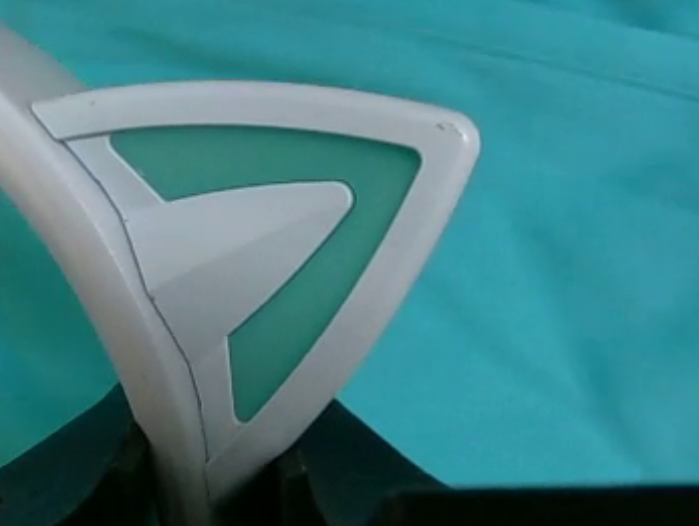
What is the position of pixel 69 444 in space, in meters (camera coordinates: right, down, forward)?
(-0.032, 0.021, 0.090)

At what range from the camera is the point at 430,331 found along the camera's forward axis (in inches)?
8.44

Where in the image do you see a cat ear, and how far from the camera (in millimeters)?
(285,242), 93 millimeters

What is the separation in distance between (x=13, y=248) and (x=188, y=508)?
0.148 meters

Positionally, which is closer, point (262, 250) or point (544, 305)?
point (262, 250)

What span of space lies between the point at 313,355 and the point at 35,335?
15.2cm

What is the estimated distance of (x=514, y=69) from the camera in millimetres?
199

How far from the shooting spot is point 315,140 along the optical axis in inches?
3.58

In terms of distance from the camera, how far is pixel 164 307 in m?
0.094

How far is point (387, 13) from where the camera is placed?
0.199 meters

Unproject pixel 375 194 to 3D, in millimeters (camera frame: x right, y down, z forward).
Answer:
(3, -8, 92)

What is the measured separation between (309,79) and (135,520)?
144mm

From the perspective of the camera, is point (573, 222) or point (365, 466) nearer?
point (365, 466)

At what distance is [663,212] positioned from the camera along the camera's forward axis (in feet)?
0.649

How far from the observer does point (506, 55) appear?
19.8cm

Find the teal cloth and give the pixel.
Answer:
[657, 59]

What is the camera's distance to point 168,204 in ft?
0.303

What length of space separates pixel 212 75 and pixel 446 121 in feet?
0.400
